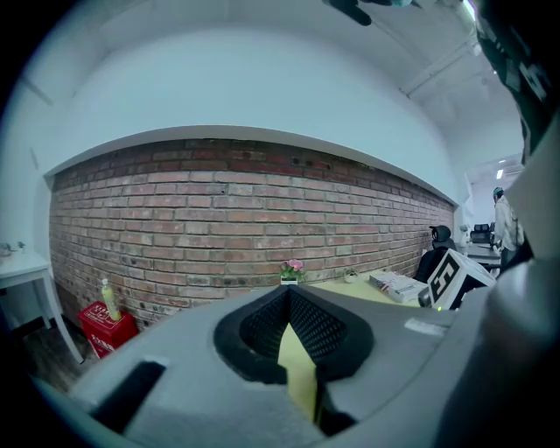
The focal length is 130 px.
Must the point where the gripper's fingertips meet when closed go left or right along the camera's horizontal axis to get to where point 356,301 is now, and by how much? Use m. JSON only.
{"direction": "right", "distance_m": 0.042}

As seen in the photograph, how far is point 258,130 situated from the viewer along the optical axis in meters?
0.471

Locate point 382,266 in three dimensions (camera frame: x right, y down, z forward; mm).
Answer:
(688, 301, 749)

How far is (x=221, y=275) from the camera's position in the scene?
20.75 inches

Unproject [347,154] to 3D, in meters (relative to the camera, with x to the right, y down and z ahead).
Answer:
(0.350, -0.363, 0.616)

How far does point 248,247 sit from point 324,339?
53.0 centimetres

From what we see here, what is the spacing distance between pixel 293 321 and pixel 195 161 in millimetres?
700

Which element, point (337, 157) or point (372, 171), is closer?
point (337, 157)

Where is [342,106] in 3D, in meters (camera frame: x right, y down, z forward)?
(0.333, -0.641, 0.548)

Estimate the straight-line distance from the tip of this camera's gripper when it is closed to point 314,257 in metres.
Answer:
0.559

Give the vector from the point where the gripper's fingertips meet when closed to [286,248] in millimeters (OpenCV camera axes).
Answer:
(13, 66, 493)

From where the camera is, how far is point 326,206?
0.663 meters

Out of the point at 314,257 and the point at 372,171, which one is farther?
the point at 372,171

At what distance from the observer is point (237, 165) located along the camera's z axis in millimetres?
567

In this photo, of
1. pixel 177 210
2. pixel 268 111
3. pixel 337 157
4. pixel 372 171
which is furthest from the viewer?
pixel 372 171

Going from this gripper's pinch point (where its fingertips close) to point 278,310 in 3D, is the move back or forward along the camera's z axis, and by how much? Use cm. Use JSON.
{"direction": "back", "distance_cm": 1.9}

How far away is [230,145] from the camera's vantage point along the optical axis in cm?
56.1

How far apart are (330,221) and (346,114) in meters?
0.602

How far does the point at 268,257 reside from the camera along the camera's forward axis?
579 mm

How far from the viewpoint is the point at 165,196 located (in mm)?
483

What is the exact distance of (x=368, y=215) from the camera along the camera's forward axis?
0.731 metres

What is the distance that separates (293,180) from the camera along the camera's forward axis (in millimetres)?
626

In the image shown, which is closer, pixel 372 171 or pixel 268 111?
pixel 268 111

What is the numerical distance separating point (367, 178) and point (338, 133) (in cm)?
38.7

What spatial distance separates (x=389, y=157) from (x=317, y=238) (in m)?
0.680

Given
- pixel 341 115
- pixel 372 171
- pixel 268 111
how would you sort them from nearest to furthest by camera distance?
1. pixel 268 111
2. pixel 341 115
3. pixel 372 171

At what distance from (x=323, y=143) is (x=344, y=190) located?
0.953ft
